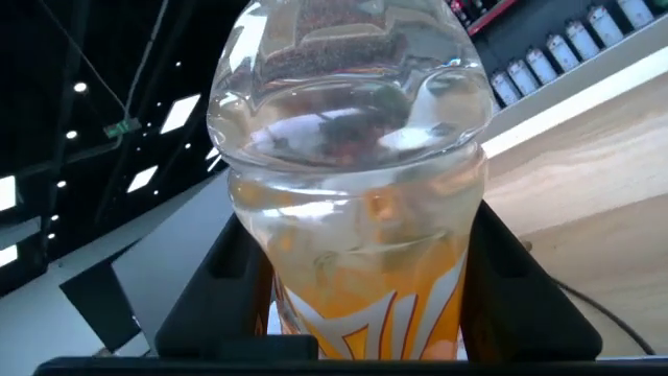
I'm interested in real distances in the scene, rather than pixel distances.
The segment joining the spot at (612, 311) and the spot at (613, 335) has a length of 3.0 centimeters.
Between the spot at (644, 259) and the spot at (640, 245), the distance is 2.4 centimeters.
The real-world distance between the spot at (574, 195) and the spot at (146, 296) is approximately 91.9 centimeters.
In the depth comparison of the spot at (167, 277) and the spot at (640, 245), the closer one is the spot at (640, 245).
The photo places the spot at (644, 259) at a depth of 34.4 centimeters.
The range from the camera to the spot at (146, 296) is 84.9 centimeters.
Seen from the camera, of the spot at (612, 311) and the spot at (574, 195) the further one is the spot at (574, 195).
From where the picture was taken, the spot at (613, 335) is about 29.5 centimeters away.
